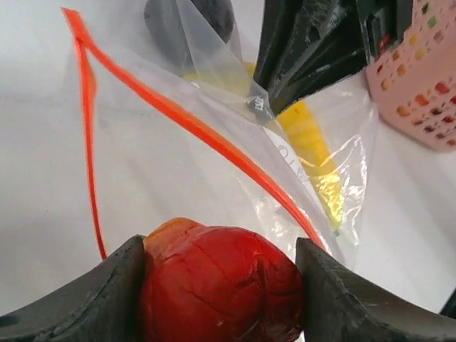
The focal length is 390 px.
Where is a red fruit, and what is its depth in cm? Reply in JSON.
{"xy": [221, 304], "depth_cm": 10.9}
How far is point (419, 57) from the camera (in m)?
0.392
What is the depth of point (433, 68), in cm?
38.2
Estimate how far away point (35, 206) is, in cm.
20.1
